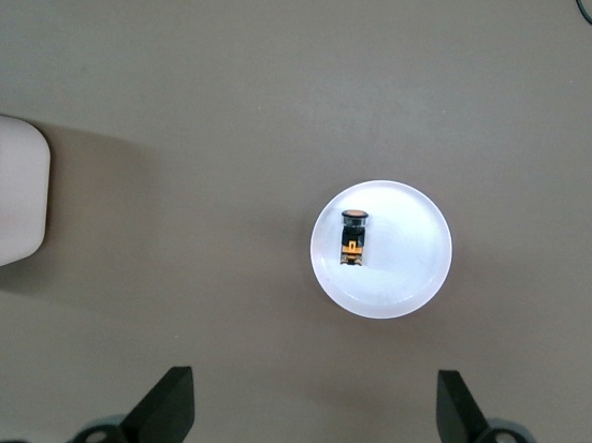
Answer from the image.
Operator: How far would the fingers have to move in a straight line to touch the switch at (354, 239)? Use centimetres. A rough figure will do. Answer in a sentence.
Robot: From the fingertips, the distance to the switch at (354, 239) comes to 37 centimetres.
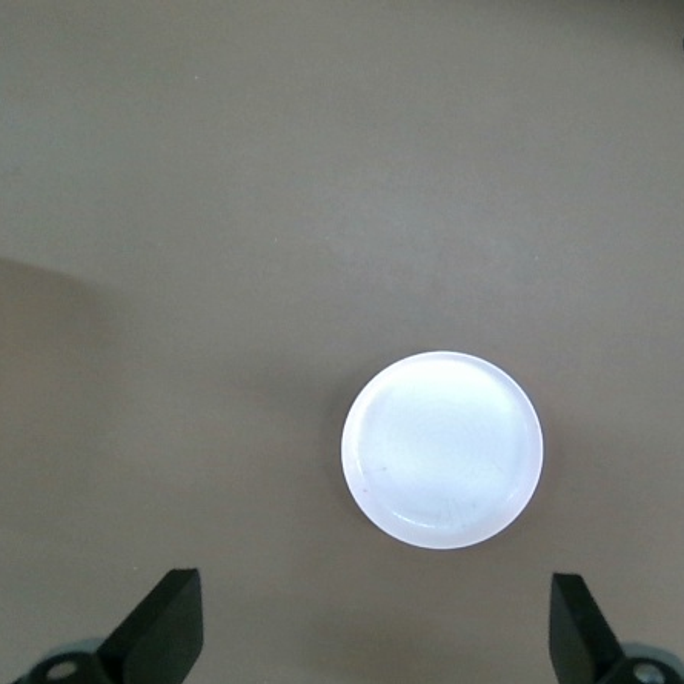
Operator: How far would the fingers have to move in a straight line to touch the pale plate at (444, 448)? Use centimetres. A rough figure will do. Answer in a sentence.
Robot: From the fingertips, the distance to the pale plate at (444, 448) comes to 40 centimetres.
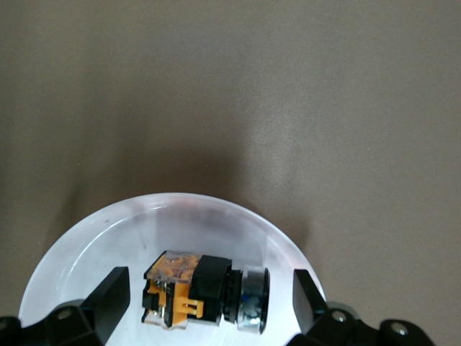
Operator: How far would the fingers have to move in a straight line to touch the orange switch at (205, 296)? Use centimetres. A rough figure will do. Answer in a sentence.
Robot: From the fingertips, the distance to the orange switch at (205, 296) comes to 2 centimetres.
